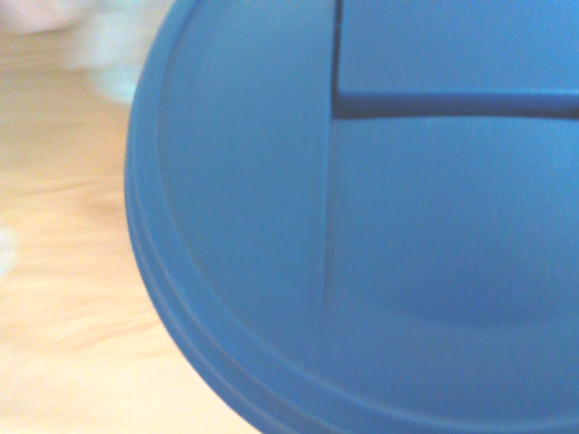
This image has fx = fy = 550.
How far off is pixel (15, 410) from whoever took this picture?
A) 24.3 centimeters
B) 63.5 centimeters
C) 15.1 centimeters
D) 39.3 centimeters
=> D)
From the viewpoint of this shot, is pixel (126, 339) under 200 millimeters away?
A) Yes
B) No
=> B)
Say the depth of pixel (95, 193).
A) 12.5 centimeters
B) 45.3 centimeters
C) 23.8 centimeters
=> B)
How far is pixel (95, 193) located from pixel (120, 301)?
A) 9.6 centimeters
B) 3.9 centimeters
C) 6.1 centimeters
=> A)
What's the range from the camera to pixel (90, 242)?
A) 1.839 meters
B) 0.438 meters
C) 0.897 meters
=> B)
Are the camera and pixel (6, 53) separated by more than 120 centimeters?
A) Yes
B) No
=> B)
